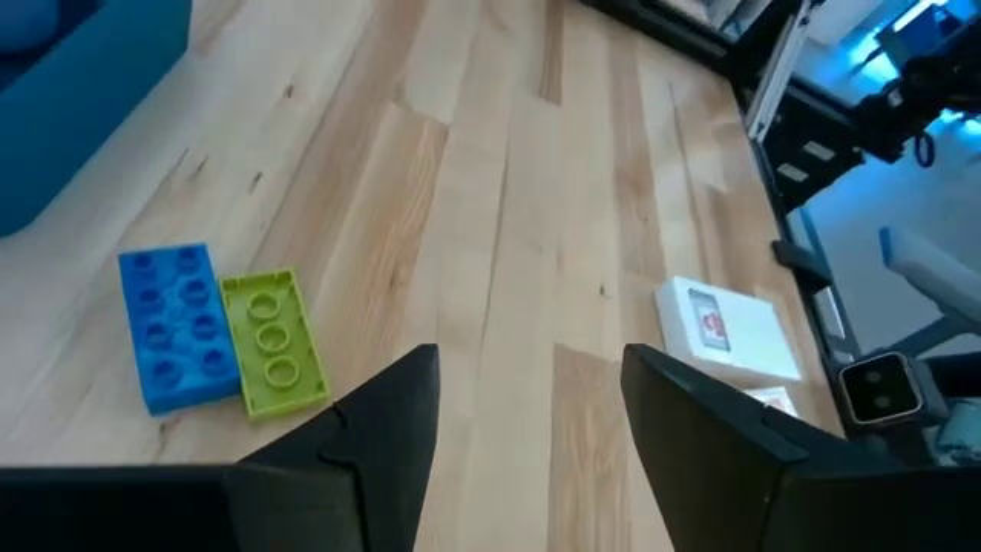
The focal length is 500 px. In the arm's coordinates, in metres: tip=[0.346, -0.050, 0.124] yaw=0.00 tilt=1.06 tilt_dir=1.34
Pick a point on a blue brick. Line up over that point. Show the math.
Blue brick: at (170, 325)
Spot straight below the gripper: (398, 509)
Offset right in the image ≈ -0.101 m
Offset up in the image ≈ 0.050 m
Image right, in the arm's axes = (cos(yaw), sin(yaw)) = (cos(0.00), sin(0.00)) = (1.000, 0.000)
Image up, in the arm's axes = (-sin(yaw), cos(yaw)) = (0.000, 1.000)
Move = offset right × image right + offset up × image up = -0.101 × (1.000, 0.000) + 0.050 × (0.000, 1.000) = (-0.101, 0.050) m
Goal = tip + move = (0.346, -0.050) + (-0.101, 0.050) = (0.245, 0.000) m
Distance to move = √((-0.101)² + 0.050²) = 0.113 m
Lined up already (within 0.02 m)? 0.113 ≥ 0.02, so no
